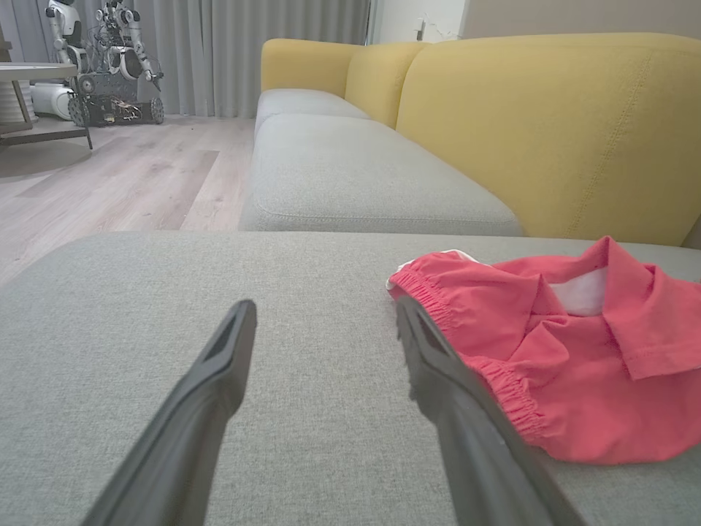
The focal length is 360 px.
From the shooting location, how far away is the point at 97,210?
1.33 meters

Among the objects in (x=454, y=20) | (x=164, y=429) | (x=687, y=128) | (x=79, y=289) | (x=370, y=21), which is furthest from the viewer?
(x=370, y=21)

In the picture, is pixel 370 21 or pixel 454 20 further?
pixel 370 21

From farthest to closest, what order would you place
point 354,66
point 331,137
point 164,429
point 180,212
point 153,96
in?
1. point 153,96
2. point 354,66
3. point 180,212
4. point 331,137
5. point 164,429

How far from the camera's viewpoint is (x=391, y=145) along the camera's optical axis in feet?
3.56

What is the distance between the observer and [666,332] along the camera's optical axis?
23.4 centimetres

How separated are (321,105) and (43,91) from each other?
245.4 centimetres

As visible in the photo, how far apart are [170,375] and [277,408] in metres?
0.08

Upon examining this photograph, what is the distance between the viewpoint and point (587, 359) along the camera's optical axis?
0.847 feet

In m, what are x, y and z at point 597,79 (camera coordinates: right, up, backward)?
(0.432, 0.322, -0.650)

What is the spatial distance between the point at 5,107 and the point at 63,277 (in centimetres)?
312.1

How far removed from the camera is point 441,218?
0.69m

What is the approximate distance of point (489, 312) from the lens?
0.27 meters

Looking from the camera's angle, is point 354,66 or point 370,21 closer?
point 354,66

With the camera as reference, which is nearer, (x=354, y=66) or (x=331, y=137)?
(x=331, y=137)

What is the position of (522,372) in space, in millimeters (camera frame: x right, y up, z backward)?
(109, -70, -230)

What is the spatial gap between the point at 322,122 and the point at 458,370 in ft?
4.54

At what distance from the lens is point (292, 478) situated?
0.19 meters

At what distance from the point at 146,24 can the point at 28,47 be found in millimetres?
1048

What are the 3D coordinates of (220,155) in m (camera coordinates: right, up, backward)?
(-0.806, 0.672, -2.189)

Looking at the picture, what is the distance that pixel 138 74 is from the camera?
9.100 feet

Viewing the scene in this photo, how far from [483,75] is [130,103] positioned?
2839mm

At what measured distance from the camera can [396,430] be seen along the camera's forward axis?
22.4 centimetres
